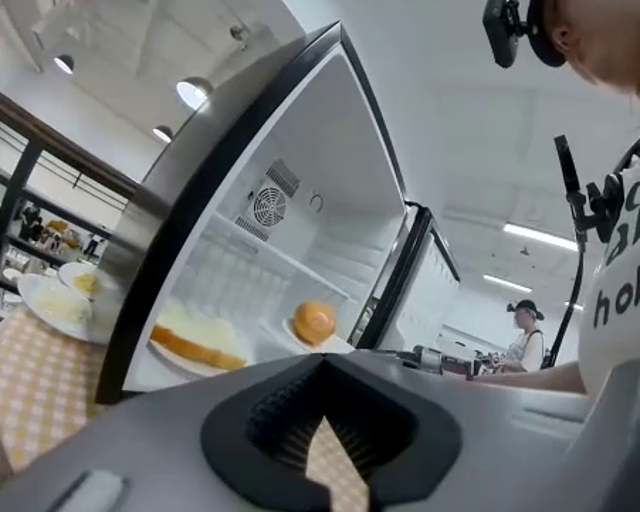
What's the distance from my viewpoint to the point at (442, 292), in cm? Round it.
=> 59 cm
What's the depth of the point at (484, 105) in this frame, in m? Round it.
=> 1.88 m
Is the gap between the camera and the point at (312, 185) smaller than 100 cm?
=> yes
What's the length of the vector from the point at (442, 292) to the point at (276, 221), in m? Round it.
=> 0.52 m
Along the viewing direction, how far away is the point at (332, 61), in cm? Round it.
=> 20 cm
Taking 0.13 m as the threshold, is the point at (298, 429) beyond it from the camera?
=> no
